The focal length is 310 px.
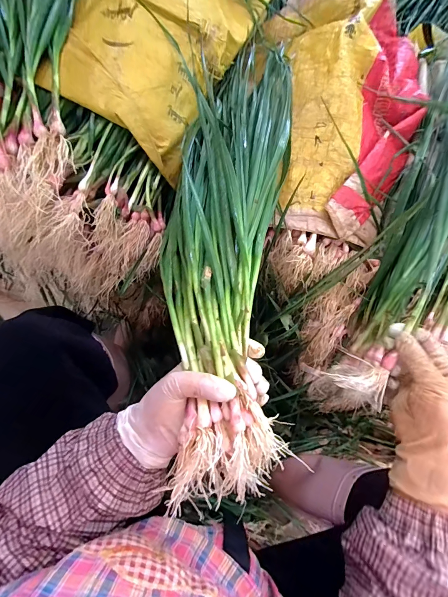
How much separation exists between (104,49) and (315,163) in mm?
339

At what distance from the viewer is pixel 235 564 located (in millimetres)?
326

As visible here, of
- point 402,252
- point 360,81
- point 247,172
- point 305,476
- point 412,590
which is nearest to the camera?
point 412,590

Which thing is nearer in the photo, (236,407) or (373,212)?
(236,407)

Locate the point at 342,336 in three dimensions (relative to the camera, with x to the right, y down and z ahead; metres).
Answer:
(0.191, 0.061, 0.491)

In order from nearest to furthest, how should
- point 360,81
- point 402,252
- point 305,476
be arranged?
point 402,252
point 360,81
point 305,476

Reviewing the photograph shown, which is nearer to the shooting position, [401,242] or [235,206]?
[235,206]

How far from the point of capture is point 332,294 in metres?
0.47

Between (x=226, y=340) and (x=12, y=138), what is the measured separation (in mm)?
399

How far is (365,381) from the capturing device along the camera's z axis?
0.34 meters

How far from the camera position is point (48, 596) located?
214mm

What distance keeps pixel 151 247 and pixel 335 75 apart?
1.242ft

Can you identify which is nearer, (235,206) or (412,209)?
(235,206)

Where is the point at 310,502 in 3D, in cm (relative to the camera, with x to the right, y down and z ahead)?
(14.9, 35.5, 52.9)

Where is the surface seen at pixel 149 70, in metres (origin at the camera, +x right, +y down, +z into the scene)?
(-0.108, -0.328, 0.439)

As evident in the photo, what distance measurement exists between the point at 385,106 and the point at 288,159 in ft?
0.63

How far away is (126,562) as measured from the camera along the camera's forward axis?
0.840 feet

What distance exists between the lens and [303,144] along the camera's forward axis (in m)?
0.46

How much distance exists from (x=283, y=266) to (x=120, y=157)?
0.28 metres

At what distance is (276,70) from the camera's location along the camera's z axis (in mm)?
497

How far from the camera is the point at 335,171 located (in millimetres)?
437

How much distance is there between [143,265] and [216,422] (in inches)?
10.68

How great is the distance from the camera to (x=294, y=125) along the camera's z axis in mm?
466
